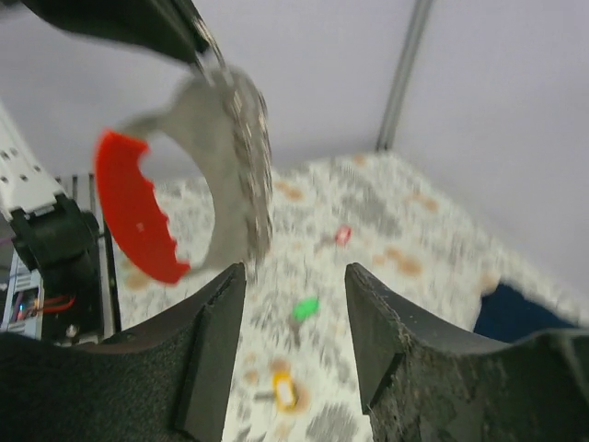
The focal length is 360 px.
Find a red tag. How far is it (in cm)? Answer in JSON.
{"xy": [128, 216], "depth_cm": 15.7}
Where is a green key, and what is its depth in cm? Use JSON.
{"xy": [306, 308], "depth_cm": 54.0}
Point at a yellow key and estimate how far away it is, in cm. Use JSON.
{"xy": [284, 392], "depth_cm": 43.9}
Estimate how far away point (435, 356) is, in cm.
5.6
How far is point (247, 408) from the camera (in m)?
0.423
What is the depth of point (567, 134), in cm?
60.0
